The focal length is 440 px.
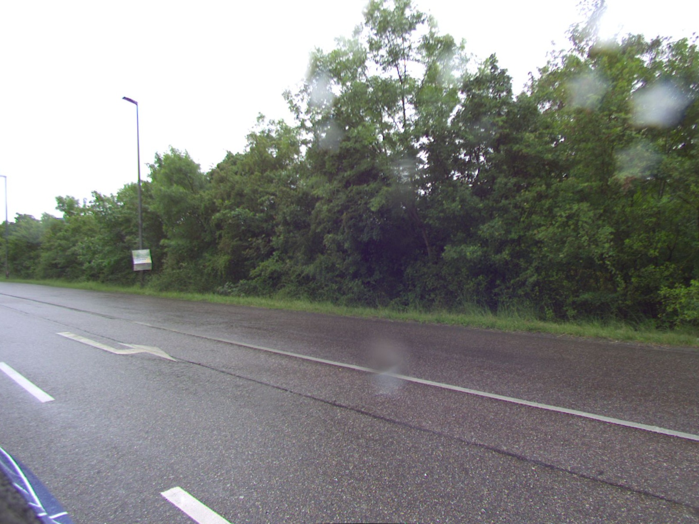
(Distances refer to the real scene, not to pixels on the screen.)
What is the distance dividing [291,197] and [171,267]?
8530 mm

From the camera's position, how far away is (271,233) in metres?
18.9

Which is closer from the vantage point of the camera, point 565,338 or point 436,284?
point 565,338

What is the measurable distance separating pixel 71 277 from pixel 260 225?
909 inches

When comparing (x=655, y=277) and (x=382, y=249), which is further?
(x=382, y=249)

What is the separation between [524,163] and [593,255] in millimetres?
3029

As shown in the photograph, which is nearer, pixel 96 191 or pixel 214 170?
pixel 214 170

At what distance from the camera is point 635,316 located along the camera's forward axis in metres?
9.28

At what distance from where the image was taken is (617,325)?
28.8 ft

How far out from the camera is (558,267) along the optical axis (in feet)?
31.8

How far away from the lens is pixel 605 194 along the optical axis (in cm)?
1146

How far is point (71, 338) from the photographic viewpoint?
925 centimetres

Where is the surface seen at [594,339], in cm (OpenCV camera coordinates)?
(453, 139, 786)

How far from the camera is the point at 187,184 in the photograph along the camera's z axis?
22.8m

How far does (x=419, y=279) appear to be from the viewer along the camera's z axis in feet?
41.6

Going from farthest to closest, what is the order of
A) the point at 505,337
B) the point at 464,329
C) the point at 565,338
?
the point at 464,329 → the point at 505,337 → the point at 565,338

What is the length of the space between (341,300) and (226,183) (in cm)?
1321

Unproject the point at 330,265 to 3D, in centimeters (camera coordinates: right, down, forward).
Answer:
(-62, 10, 1491)

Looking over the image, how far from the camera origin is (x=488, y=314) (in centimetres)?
1078

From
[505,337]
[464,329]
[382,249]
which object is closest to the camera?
[505,337]

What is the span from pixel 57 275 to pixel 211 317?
32.2 metres

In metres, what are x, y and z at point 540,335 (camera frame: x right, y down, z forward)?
(3.80, 1.42, 8.50)

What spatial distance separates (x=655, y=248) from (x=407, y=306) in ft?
25.1
